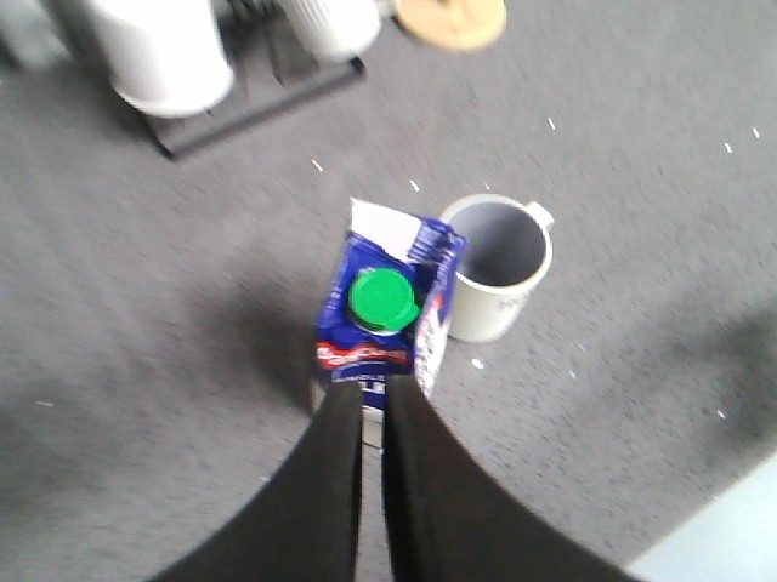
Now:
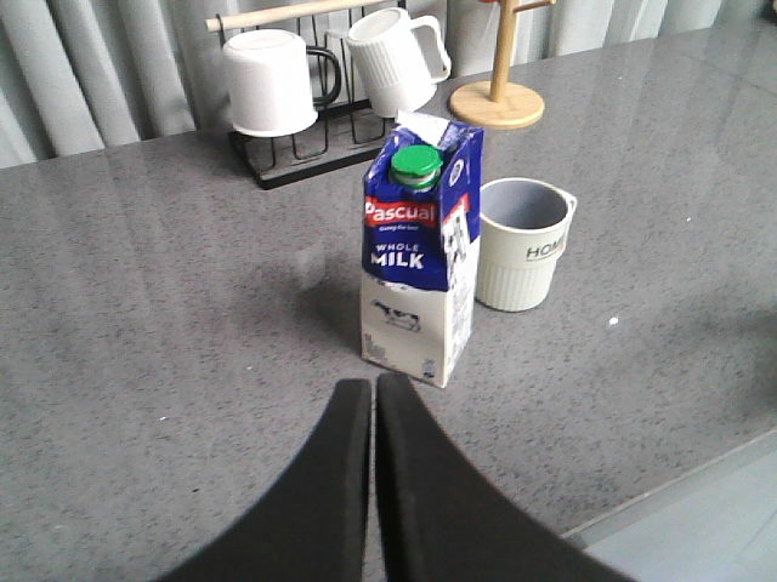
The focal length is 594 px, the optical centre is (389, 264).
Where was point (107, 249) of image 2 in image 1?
out of view
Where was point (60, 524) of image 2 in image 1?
out of view
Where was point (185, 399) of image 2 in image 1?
[117, 496]
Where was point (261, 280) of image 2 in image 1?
[184, 311]
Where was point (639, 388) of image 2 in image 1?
[607, 436]
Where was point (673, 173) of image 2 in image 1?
[649, 124]
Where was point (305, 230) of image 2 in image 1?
[230, 229]
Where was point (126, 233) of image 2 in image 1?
[2, 245]
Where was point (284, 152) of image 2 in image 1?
hidden
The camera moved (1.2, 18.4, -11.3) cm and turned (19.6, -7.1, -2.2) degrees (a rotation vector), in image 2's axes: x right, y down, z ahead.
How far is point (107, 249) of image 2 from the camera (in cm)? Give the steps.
Match in image 1: out of view, so can't triangulate
Estimated depth ≈ 61.6 cm
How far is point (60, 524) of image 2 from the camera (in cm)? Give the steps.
Match in image 1: out of view, so can't triangulate
Estimated depth ≈ 40.1 cm
